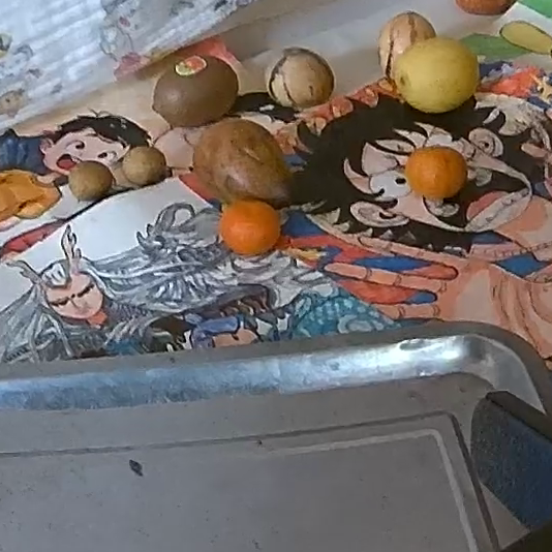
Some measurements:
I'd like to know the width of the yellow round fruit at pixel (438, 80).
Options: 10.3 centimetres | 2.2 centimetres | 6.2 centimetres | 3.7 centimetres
6.2 centimetres
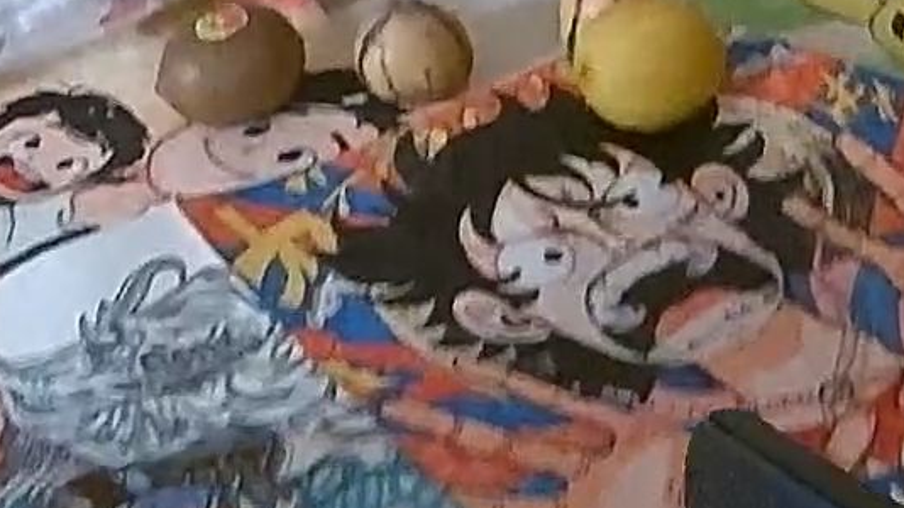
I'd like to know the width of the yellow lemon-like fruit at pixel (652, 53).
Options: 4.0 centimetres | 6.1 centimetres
6.1 centimetres
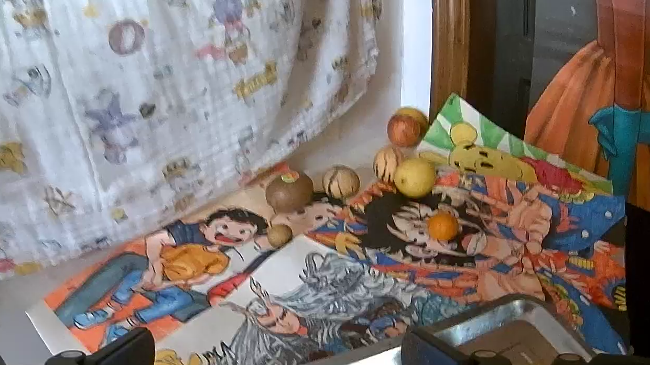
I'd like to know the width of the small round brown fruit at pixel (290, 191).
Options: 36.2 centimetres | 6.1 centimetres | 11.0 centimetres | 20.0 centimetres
6.1 centimetres
